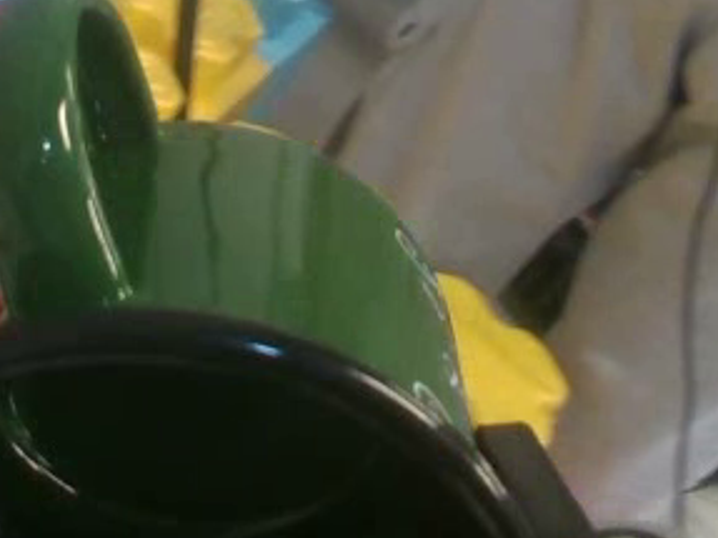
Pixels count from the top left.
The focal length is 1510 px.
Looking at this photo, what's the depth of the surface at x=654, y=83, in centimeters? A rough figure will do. Around 101cm.
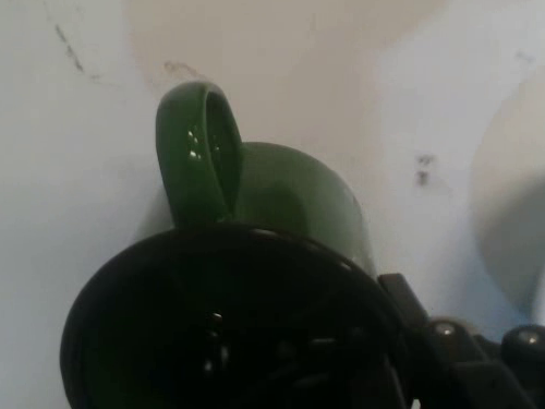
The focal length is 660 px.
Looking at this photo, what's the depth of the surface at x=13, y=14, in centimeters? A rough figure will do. Around 32cm.
